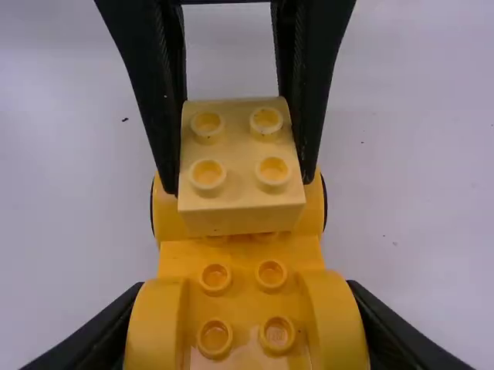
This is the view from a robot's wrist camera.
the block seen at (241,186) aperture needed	32 mm.
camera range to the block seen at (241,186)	81 mm.
